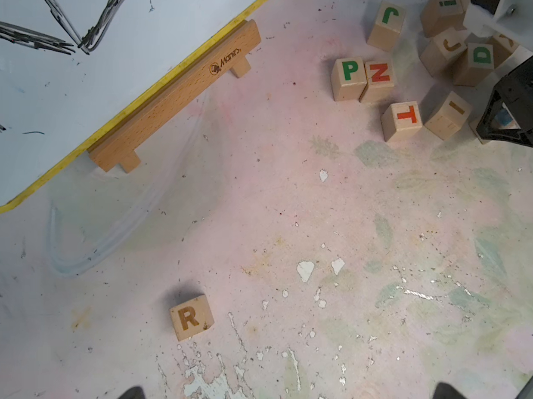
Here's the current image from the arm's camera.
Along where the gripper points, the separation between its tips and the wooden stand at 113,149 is 19 centimeters.
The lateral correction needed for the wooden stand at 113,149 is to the left.
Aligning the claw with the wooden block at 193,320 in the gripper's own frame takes 9 centimeters left and 11 centimeters down.
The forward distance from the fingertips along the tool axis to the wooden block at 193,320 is 14 centimeters.
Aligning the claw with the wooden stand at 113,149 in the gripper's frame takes 15 centimeters left and 3 centimeters up.
